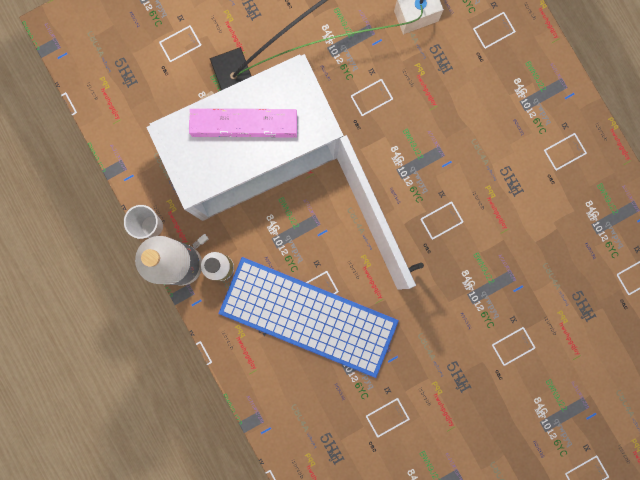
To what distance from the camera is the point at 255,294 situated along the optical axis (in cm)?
162.4

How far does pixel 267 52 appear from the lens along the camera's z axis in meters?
1.678

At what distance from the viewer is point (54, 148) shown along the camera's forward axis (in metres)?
2.291

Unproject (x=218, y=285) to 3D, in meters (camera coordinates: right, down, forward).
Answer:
(-0.216, 0.097, 1.642)

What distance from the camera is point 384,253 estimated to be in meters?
1.572

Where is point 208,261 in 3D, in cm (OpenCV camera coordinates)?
(-21.7, 4.2, 150.5)

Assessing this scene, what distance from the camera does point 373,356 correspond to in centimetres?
161.4

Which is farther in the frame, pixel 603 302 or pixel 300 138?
pixel 603 302

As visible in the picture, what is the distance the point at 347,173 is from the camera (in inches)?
62.48

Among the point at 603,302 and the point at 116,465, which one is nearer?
the point at 603,302

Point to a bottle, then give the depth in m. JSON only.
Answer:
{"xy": [217, 266], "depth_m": 1.504}

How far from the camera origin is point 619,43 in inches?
91.09

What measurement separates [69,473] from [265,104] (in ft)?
4.463

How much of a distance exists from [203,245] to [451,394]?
0.613 meters

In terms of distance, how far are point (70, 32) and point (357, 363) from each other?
946mm

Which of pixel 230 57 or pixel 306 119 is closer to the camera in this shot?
pixel 306 119

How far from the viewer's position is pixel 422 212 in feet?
5.423

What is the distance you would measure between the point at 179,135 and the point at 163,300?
3.021 ft
